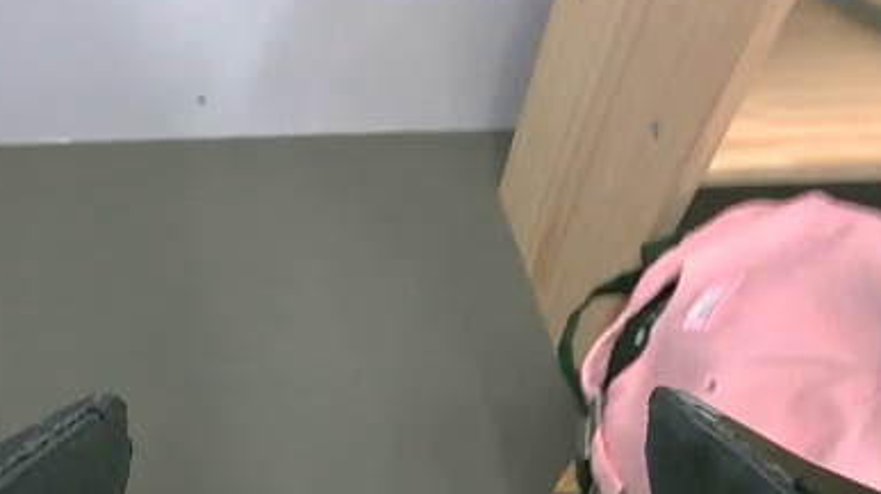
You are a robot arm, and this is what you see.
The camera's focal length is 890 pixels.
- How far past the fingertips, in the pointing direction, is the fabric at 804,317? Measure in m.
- The fabric at 804,317 is 0.133 m ahead.
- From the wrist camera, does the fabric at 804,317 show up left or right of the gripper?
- Right, judging by the image.
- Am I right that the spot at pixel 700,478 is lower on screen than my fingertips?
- Yes.
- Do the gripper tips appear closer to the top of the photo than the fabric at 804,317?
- No.
